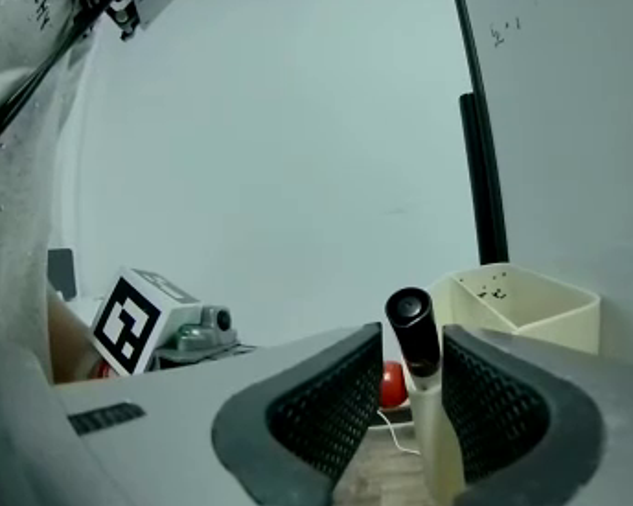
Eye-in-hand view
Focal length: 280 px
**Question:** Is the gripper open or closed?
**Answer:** The gripper is partly open, with a gap between its fingers.

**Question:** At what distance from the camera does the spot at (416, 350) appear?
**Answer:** 10.8 cm

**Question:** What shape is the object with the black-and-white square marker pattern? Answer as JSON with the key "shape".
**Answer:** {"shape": "cube"}

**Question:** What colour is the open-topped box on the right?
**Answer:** The open-topped box is cream.

